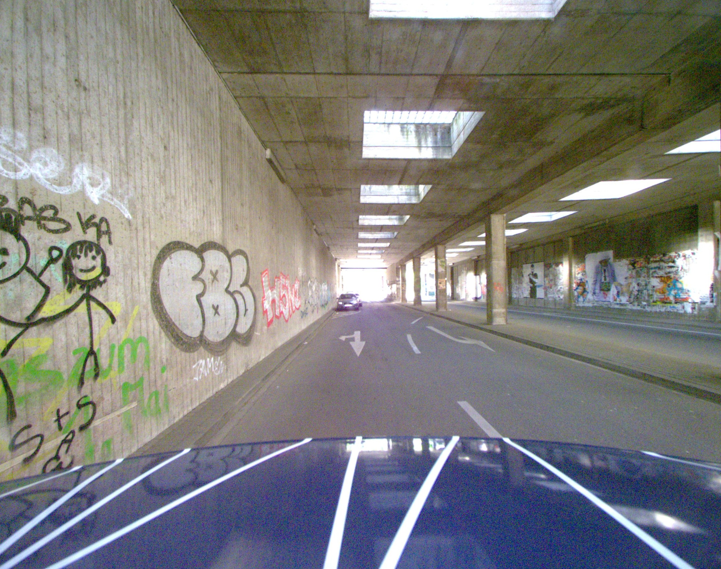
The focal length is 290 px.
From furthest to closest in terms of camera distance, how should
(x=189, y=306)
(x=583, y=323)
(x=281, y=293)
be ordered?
(x=583, y=323), (x=281, y=293), (x=189, y=306)

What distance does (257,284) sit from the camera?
243 inches

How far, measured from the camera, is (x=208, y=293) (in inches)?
161

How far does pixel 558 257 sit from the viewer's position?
1919cm

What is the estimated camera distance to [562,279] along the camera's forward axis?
18.8 m

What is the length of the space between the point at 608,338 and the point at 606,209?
685 centimetres

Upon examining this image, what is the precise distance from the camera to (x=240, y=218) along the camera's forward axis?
5.27 m

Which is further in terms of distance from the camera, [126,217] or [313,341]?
[313,341]

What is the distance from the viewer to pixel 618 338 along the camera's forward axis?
868cm

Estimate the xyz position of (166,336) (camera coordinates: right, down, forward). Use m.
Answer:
(-2.19, 0.58, 3.19)

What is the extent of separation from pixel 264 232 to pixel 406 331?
6.75 metres

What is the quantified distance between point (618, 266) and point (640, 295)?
72.7 inches

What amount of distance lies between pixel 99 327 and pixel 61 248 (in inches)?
26.6

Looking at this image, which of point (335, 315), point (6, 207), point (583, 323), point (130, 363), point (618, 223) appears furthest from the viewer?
point (335, 315)

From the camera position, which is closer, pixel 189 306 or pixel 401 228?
pixel 189 306

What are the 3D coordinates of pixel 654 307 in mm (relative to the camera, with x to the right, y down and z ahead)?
(13232, 1061, 12934)

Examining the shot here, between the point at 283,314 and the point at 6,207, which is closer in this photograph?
the point at 6,207

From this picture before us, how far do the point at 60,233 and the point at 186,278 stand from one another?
155cm

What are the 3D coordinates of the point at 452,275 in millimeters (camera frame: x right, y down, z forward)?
(12711, -1218, 39987)

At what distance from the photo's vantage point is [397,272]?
3544 centimetres

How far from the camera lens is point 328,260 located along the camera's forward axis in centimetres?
2265

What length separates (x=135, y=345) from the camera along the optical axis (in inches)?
107

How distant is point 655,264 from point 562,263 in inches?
233
